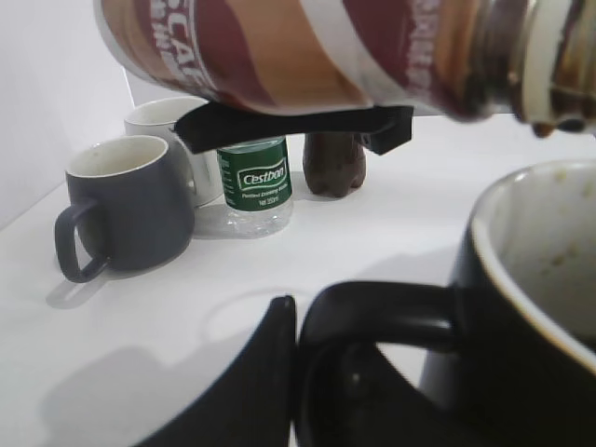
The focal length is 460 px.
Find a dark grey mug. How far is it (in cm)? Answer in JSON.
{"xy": [131, 213], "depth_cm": 33.7}
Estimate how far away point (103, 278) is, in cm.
35.8
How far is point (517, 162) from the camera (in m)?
0.47
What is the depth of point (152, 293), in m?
0.34
